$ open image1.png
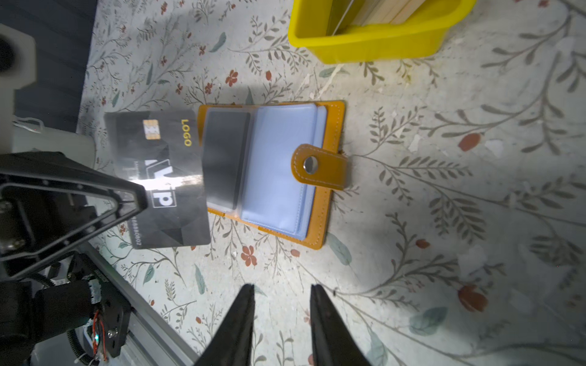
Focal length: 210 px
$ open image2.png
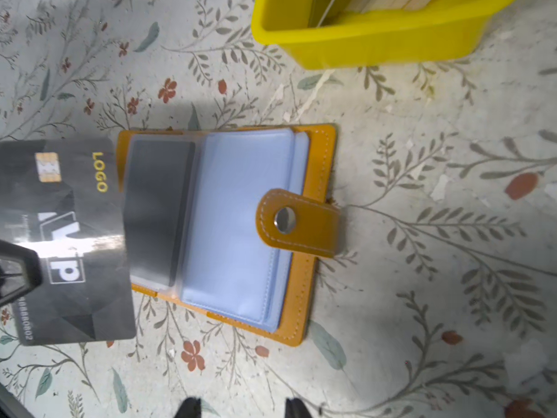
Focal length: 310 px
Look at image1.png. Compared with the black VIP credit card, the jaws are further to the right in the image.
